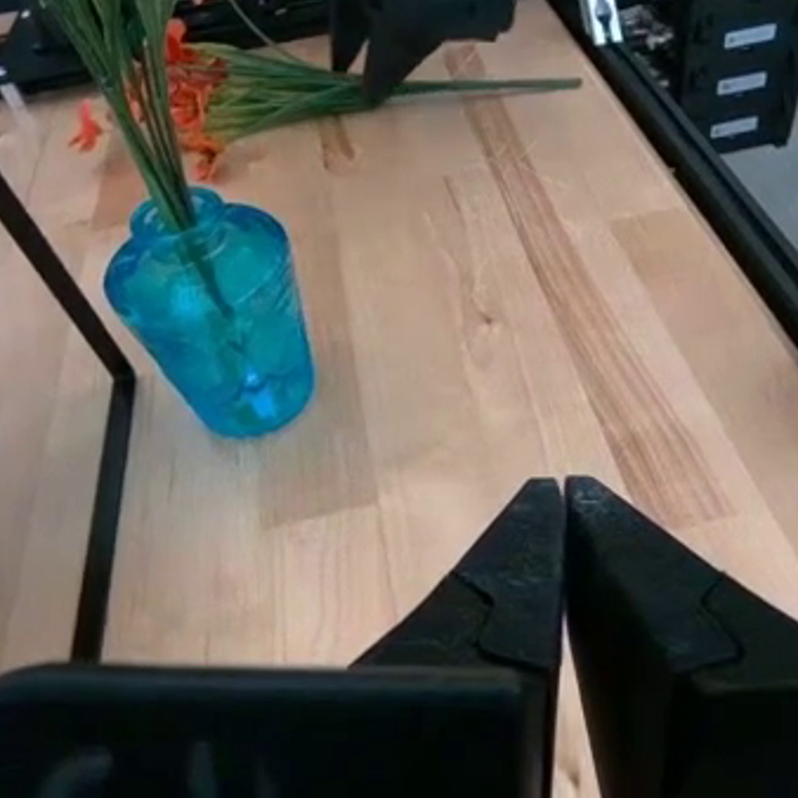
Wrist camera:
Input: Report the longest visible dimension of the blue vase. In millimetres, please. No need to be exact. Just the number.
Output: 106
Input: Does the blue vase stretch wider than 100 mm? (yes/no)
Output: no
